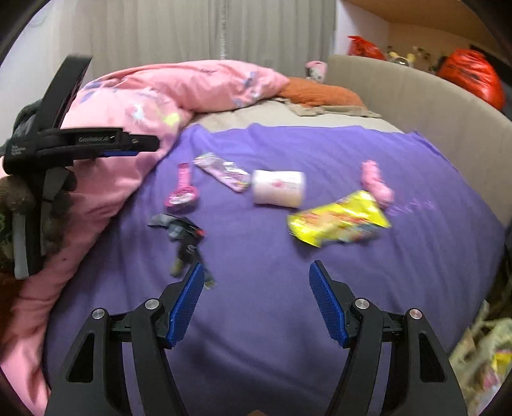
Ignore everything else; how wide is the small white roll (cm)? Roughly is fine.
5 cm.
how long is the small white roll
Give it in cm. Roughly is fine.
7 cm.
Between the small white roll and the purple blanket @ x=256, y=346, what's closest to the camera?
The purple blanket.
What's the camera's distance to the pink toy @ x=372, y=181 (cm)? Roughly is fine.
29 cm.
